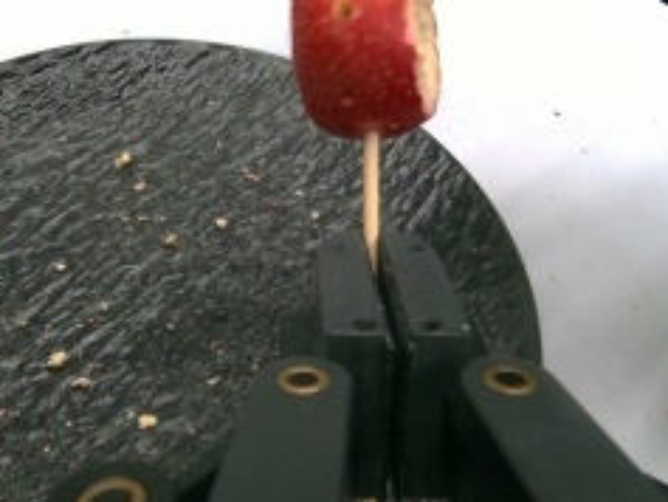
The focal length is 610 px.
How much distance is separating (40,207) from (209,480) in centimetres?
14.7

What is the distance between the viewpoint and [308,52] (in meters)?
0.094

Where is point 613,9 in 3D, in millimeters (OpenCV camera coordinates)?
(177, -154, 395)

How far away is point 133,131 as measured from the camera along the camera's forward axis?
0.700 feet

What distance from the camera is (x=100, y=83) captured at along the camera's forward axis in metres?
0.218

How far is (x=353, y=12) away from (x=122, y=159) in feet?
0.452

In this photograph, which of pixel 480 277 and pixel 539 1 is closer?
pixel 480 277

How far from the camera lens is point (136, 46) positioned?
22.9 cm

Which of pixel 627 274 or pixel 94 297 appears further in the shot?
pixel 627 274

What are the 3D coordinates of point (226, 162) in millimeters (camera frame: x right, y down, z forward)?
(-39, -32, 218)

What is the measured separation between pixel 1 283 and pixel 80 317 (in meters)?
0.024

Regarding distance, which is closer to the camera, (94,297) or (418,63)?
(418,63)

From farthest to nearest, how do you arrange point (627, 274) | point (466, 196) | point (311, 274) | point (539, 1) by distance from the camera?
point (539, 1), point (627, 274), point (466, 196), point (311, 274)

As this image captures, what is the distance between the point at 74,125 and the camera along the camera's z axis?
20.7cm

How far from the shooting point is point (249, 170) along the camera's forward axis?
21.8cm

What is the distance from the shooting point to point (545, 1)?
1.256 feet

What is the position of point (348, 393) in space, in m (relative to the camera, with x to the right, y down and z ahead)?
(0.002, 0.016, 0.070)

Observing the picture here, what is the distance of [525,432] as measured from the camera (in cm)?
6.3

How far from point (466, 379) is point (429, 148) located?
0.168 meters

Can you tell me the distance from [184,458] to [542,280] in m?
0.148

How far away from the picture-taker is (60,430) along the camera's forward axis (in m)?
0.147

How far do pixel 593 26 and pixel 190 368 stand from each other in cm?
33.0

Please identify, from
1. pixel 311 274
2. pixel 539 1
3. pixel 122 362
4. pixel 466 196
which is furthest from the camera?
pixel 539 1
